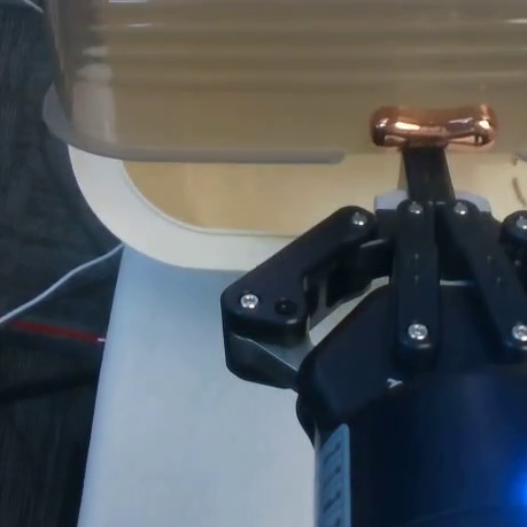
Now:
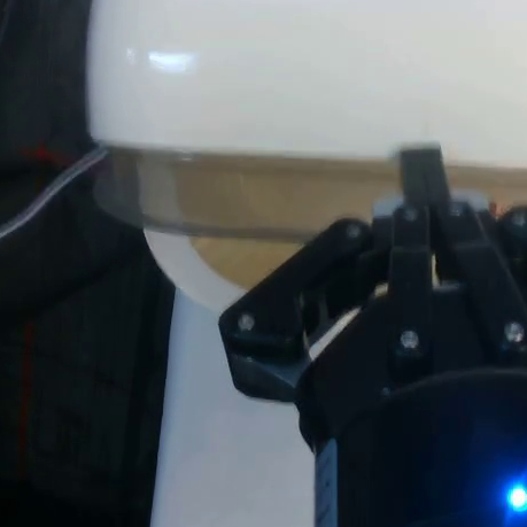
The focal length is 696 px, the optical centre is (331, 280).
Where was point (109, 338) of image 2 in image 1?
[28, 525]
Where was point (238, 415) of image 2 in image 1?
[177, 487]
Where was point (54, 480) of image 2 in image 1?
out of view
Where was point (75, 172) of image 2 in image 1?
[8, 315]
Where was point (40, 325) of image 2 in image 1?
out of view
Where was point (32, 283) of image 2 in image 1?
out of view
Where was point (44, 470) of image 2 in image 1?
out of view
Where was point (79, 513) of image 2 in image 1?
out of view
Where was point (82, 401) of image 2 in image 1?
out of view
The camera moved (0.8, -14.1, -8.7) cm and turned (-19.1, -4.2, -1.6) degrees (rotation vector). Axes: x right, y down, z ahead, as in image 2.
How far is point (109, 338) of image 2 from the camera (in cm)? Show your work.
Same point in image 1: (28, 525)
Lens distortion: small
With the camera's turn undone = (28, 525) rotated by (19.1, 4.2, 1.6) degrees = (99, 273)
Disparity in y = 273 - 338 = -65 px
Pixels from centre = 273 - 280 = -7 px
Depth = (focal length * move down - pixels from centre * move ahead) / disparity = (696 * (-14.1) - (-7) * (-8.7)) / (-65) = (-9813.6 - 60.9) / (-65) = -9874.5 / (-65) = 151.9 cm
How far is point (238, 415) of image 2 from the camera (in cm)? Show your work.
Same point in image 1: (177, 487)
Lens distortion: small
With the camera's turn undone = (177, 487) rotated by (19.1, 4.2, 1.6) degrees = (233, 245)
Disparity in y = 245 - 415 = -170 px
Pixels from centre = 245 - 280 = -35 px
Depth = (focal length * move down - pixels from centre * move ahead) / disparity = (696 * (-14.1) - (-35) * (-8.7)) / (-170) = (-9813.6 - 304.5) / (-170) = -10118.1 / (-170) = 59.5 cm
